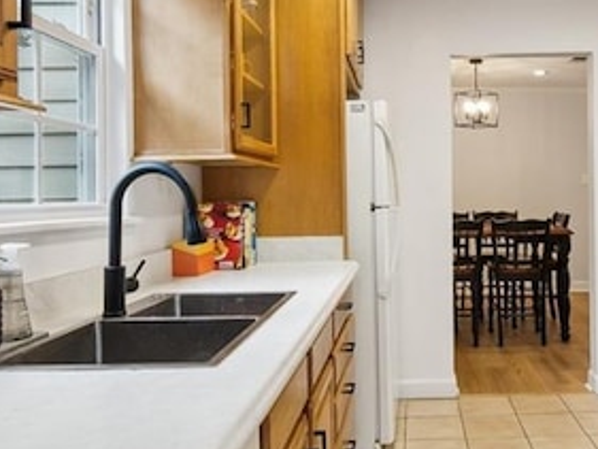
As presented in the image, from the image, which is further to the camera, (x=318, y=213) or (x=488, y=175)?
(x=488, y=175)

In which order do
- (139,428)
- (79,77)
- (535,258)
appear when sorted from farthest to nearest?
(535,258)
(79,77)
(139,428)

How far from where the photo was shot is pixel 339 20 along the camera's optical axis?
9.37 ft

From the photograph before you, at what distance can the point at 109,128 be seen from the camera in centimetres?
225

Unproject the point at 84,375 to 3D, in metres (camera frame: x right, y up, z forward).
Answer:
(-0.36, -0.26, 1.26)

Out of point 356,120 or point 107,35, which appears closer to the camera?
point 107,35

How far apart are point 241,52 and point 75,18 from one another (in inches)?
20.7

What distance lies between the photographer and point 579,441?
9.95ft

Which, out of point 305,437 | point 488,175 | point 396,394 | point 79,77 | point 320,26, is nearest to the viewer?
point 305,437

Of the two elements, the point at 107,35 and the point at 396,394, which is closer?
the point at 107,35

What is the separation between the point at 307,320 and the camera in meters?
1.65

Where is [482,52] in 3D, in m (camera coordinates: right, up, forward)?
(1.08, 1.02, 3.77)

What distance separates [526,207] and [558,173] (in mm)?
573

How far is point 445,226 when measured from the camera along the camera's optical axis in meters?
3.83

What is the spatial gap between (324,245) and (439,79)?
144cm

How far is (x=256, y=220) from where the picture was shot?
3002 mm

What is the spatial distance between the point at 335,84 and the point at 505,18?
1489 millimetres

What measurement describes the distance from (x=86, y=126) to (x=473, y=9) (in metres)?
2.51

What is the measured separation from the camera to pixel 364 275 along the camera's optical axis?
9.97 feet

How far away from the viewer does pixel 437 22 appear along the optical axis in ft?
12.5

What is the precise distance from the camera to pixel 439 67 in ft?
12.4

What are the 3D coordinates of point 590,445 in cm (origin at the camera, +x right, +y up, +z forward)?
(137, -105, 297)

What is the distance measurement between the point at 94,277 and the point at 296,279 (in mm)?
676
